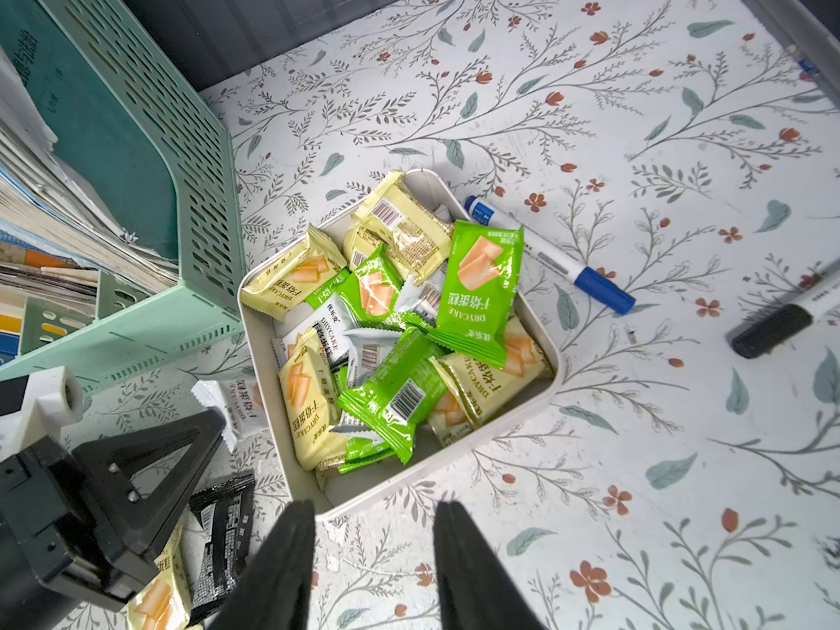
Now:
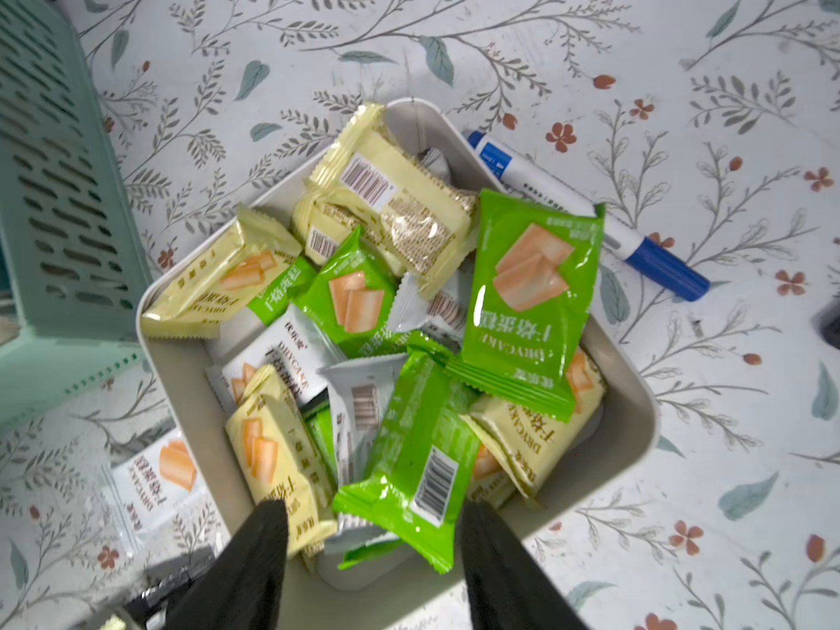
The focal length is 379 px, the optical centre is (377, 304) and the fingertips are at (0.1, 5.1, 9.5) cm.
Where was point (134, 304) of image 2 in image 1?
[235, 293]
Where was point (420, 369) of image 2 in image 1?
[410, 335]
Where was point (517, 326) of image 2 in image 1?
[470, 301]
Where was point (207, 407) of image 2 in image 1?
[270, 362]
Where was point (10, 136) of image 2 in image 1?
[190, 185]
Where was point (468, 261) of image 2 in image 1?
[445, 263]
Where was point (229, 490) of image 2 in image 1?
[275, 416]
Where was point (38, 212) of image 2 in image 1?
[196, 226]
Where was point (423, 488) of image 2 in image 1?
[397, 398]
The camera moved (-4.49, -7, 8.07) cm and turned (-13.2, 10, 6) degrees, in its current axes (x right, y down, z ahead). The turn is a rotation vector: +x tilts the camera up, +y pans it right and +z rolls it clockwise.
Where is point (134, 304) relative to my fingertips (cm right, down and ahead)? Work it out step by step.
In image 1: (235, 293)
Lens distortion: small
With the camera's turn undone = (235, 293) rotated by (13.2, -10, -6) degrees = (142, 219)
Disparity in y = 219 - 304 = -85 px
Pixels from centre = 219 - 304 = -85 px
Depth = (focal length * move down - pixels from centre * move ahead) / disparity = (379 * (-7) - (-85) * 8.07) / (-85) = (-2653 - (-685.95)) / (-85) = -1967.05 / (-85) = 23.1 cm
Right of the camera = (x - centre x) * depth / focal length = (134 - 377) * 23.1 / 379 = -14.8 cm
Down from the camera = (y - centre y) * depth / focal length = (304 - 304) * 23.1 / 379 = 0.0 cm
From the fingertips = (right, down, depth) - fingertips = (-14.8, 0.0, 23.1) - (0.1, 5.1, 9.5) = (-14.9, -5.1, 13.6) cm
Between the fingers? no
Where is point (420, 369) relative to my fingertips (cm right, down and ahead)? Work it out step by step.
In image 1: (410, 335)
Lens distortion: small
With the camera's turn undone = (410, 335) rotated by (13.2, -10, -6) degrees = (342, 247)
Disparity in y = 247 - 369 = -122 px
Pixels from centre = 247 - 304 = -57 px
Depth = (focal length * move down - pixels from centre * move ahead) / disparity = (379 * (-7) - (-57) * 8.07) / (-122) = (-2653 - (-459.99)) / (-122) = -2193.01 / (-122) = 18.0 cm
Right of the camera ~ 2.0 cm
Down from the camera ~ 2.9 cm
From the fingertips = (right, down, depth) - fingertips = (2.0, 2.9, 18.0) - (0.1, 5.1, 9.5) = (1.9, -2.2, 8.5) cm
Between the fingers? no
